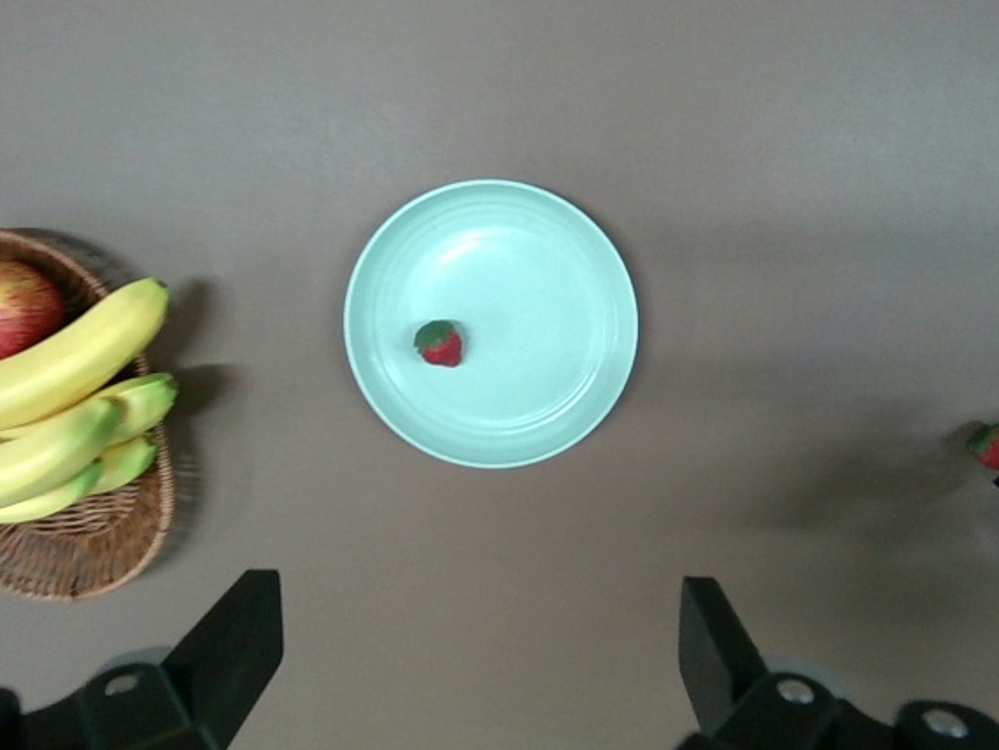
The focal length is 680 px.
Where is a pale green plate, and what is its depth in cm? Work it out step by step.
Position in the image: (554, 265)
Edges: (344, 325), (638, 325)
Size in the image = 638 − 344 = 294 px
True size ≈ 20.0 cm
Depth = focal length × true size / size in the image = 680 × 20.0 / 294 = 46.3 cm
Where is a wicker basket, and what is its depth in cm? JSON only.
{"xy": [65, 533], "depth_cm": 52.6}
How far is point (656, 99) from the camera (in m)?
0.445
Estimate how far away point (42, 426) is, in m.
0.415
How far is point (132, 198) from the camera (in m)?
0.470
